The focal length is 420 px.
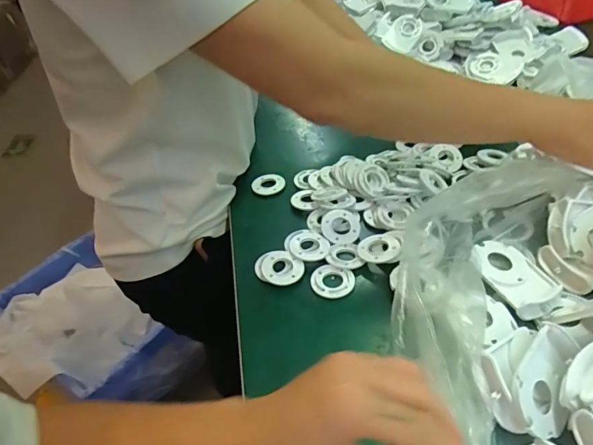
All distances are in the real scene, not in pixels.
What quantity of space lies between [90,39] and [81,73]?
0.07 metres

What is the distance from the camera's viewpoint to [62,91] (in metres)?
0.45

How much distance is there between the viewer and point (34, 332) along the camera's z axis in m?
1.17

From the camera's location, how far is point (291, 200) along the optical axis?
53.3cm

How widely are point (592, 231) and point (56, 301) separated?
1.26 meters

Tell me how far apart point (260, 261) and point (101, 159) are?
0.725 ft

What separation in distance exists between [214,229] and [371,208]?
201 mm

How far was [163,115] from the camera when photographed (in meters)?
0.43

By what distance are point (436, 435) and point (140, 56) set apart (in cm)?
34.7

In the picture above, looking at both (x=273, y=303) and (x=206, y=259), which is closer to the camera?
(x=273, y=303)

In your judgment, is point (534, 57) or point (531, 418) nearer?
point (531, 418)

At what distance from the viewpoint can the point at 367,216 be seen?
50.0 cm

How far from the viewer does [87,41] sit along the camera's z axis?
36.1 cm

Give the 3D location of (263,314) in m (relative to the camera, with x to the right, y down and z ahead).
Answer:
(-0.033, 0.092, 0.413)

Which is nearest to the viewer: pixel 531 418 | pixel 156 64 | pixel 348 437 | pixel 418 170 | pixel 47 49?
pixel 348 437

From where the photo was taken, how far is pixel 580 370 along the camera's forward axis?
0.29m

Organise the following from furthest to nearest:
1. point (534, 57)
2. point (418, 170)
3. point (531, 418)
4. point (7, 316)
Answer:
point (7, 316) > point (534, 57) > point (418, 170) > point (531, 418)

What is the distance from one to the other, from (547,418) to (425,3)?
78.3 cm

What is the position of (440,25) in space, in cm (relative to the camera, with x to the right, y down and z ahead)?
(27.5, -37.7, 80.1)

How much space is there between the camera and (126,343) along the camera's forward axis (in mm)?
1236

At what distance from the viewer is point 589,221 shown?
1.352 ft

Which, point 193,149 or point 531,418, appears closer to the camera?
point 531,418

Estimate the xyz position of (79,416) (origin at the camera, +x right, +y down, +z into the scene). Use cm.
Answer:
(-16.6, 14.8, 31.6)
